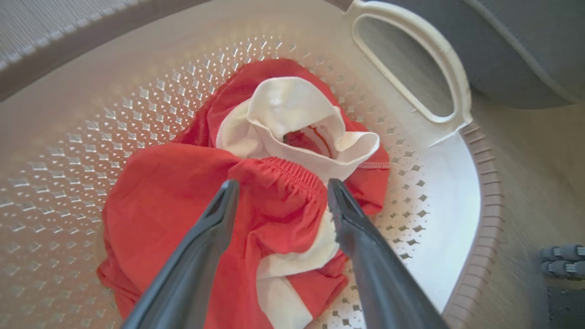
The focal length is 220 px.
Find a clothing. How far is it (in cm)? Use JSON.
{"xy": [173, 201], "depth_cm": 14.4}
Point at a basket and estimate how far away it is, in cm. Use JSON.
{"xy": [69, 151], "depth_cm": 13.1}
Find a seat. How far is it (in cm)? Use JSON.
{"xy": [525, 45], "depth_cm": 24.8}
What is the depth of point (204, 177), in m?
0.141
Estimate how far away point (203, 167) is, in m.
0.139
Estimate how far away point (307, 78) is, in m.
0.196
